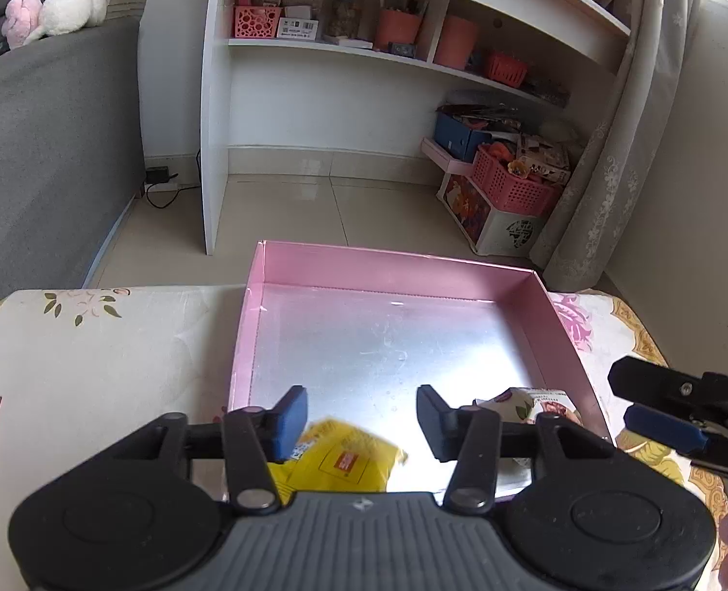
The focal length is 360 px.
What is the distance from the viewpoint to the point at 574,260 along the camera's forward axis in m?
0.765

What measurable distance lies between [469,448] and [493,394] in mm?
200

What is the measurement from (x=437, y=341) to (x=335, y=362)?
0.086 m

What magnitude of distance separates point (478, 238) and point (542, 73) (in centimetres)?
56.4

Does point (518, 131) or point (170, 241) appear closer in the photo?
point (170, 241)

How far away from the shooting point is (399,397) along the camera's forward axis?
0.242m

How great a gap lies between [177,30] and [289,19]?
0.292 metres

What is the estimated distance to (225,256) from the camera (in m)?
0.763

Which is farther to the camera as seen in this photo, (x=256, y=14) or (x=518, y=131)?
(x=518, y=131)

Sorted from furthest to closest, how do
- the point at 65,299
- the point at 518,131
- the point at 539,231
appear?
1. the point at 539,231
2. the point at 518,131
3. the point at 65,299

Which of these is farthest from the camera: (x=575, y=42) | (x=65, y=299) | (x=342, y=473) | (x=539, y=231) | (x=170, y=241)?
(x=539, y=231)

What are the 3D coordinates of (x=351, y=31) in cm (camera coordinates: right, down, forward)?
(-2.9, -66.0, 72.7)

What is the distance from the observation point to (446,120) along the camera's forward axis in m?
0.973

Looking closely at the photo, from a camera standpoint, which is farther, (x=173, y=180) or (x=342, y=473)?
(x=173, y=180)

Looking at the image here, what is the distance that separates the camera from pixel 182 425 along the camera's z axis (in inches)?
3.25

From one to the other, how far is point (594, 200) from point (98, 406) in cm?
89.3

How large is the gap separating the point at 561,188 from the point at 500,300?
0.662 m

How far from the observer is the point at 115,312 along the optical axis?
23.8 cm

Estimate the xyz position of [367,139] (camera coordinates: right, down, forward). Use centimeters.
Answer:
(1.1, -48.6, 105.6)

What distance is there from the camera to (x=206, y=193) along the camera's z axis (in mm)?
650

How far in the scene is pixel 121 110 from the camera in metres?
0.604

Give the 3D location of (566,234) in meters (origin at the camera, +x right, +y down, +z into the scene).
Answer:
(0.485, -0.150, 0.763)

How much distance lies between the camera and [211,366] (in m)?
0.231
